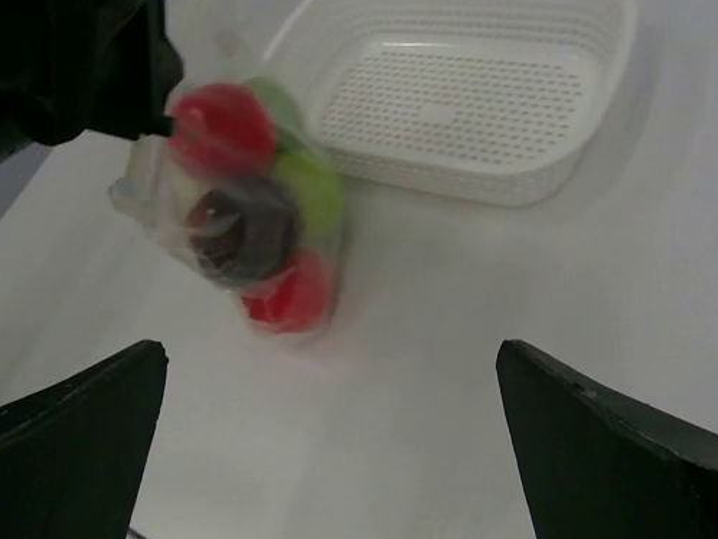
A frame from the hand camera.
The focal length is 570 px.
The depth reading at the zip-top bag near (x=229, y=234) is 37.8 centimeters.
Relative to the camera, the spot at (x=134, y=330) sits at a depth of 60.0 centimeters.
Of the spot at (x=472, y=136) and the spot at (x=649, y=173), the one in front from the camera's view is the spot at (x=649, y=173).
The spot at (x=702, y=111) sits 50.4 centimeters from the camera.
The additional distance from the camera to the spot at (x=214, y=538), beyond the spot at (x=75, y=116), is 27.1 centimeters.
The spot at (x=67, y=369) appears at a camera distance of 60.0 centimeters.
